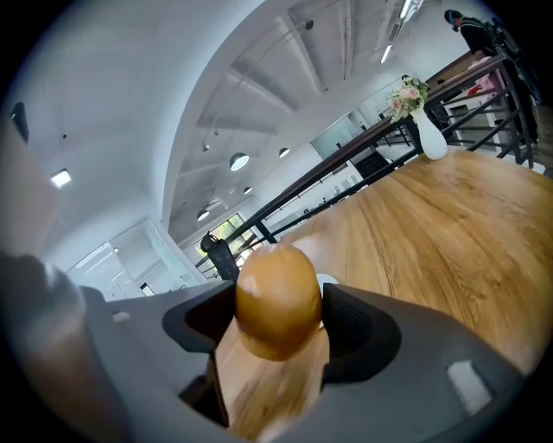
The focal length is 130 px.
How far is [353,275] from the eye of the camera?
258 mm

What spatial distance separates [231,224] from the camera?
6423mm

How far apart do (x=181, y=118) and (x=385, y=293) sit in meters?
1.699

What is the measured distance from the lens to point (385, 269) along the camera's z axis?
210 millimetres

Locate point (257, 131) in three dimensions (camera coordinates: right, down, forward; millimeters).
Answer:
(-767, -3413, 4458)

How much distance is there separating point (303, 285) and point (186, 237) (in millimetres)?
5884

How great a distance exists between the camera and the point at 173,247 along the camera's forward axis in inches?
84.42

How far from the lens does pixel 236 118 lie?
3.224 m

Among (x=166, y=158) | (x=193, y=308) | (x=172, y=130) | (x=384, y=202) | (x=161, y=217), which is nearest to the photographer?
(x=193, y=308)

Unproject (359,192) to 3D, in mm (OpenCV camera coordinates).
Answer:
(415, -137, 597)

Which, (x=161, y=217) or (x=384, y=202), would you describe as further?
(x=161, y=217)

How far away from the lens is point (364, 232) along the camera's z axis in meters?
0.350

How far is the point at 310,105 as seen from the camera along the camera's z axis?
13.674 ft

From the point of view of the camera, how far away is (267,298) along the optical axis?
7.4 centimetres

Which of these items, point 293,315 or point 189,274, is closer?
point 293,315

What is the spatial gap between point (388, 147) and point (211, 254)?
5275 millimetres

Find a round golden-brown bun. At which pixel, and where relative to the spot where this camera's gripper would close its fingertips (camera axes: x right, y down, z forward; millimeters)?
(279, 303), offset (8, -2, -35)

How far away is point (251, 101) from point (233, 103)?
59.2cm
